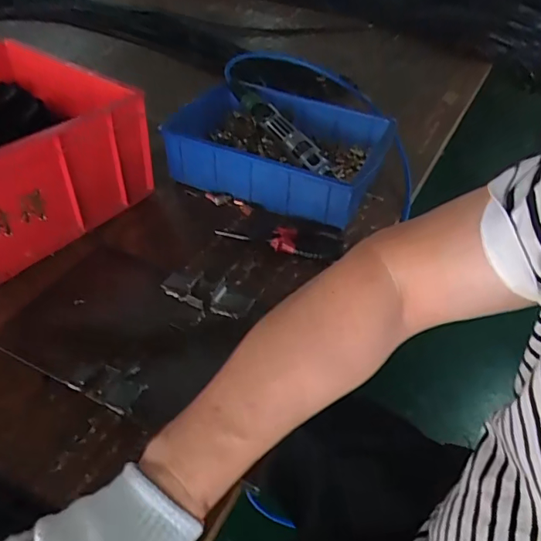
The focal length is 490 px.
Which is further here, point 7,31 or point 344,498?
point 7,31

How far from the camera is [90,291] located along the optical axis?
513 mm

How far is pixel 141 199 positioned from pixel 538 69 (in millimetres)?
1092

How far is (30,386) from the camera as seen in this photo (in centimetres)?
45.0

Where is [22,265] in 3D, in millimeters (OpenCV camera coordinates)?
(-283, -6, 553)

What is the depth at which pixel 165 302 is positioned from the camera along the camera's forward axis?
0.513 m

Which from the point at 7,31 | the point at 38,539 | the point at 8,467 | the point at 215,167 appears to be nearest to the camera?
the point at 38,539

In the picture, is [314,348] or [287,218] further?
[287,218]

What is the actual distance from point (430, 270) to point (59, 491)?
34.1cm

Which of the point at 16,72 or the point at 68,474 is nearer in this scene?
the point at 68,474

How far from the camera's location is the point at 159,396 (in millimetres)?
443

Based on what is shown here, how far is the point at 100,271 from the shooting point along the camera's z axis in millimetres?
533

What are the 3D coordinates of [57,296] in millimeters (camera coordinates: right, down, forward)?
(-223, 27, 508)

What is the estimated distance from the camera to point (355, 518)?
0.563 meters

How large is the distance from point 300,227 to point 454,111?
1.839 ft

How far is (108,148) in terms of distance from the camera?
0.565m

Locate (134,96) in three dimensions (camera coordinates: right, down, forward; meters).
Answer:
(-0.156, -0.198, 0.554)

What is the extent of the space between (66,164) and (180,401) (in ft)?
0.975

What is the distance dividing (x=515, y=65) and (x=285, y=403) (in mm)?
1154

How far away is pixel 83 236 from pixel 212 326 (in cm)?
21.9

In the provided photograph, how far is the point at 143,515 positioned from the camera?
0.312m

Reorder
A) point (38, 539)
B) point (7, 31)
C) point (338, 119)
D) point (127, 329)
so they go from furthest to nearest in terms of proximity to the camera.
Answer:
1. point (7, 31)
2. point (338, 119)
3. point (127, 329)
4. point (38, 539)

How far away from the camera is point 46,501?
0.382 meters
